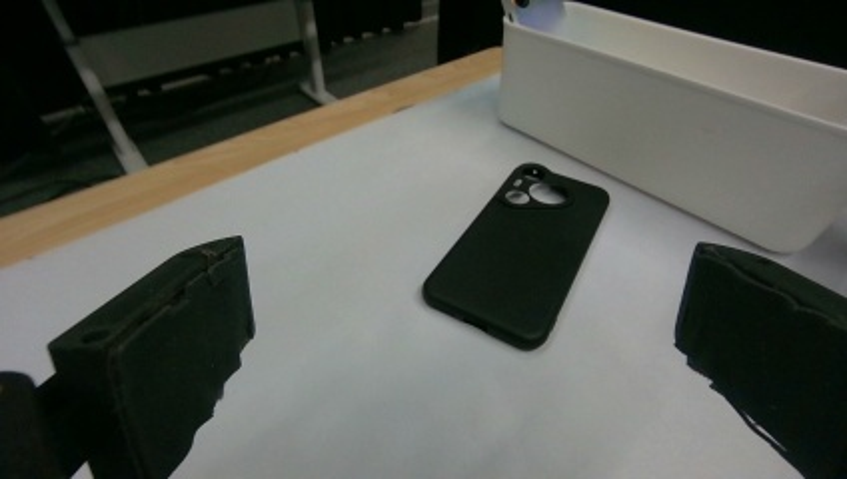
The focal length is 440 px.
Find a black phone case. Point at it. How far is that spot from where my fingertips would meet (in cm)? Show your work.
Where the fingertips would meet: pixel (460, 268), depth ≈ 11.4 cm
Black phone case: pixel (498, 284), depth ≈ 25.9 cm
Forward = object depth - fingertip depth = 25.9 - 11.4 = 14.5 cm
Right of the fingertips ≈ 3.5 cm
Down from the fingertips ≈ 1.9 cm
Distance = √(forward² + right² + down²) = √(14.5² + 3.5² + 1.9²) = 15.0 cm
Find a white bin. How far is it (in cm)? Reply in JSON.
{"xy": [704, 116], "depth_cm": 28.1}
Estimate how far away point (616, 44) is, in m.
0.392
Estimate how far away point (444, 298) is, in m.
0.251
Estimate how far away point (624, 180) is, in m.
0.348
